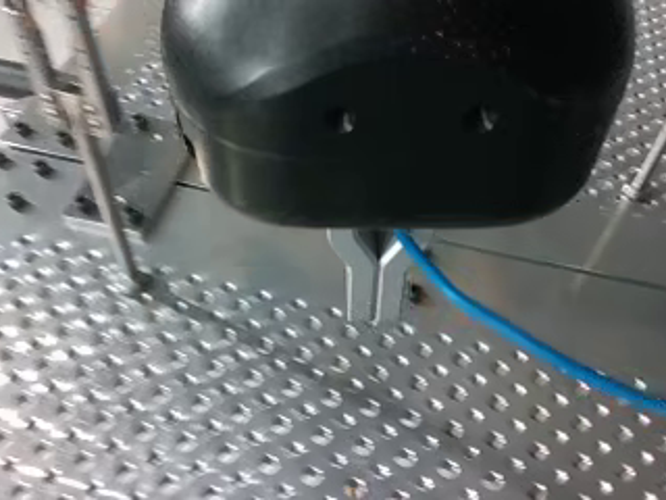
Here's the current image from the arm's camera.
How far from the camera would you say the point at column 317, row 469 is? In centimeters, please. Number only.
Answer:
28.6
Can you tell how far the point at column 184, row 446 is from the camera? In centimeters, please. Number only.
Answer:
28.9
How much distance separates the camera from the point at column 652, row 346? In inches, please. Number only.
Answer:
13.5
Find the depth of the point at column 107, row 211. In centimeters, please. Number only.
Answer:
30.1
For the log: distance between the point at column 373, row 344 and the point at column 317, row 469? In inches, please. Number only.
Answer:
2.9
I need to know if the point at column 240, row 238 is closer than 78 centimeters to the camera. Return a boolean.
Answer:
true
